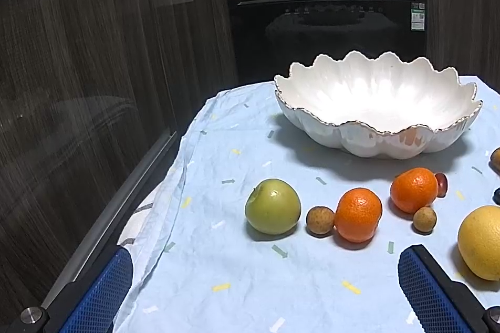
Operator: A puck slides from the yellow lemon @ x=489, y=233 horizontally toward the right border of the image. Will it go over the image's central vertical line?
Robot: no
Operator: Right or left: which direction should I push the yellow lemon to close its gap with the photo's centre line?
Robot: left
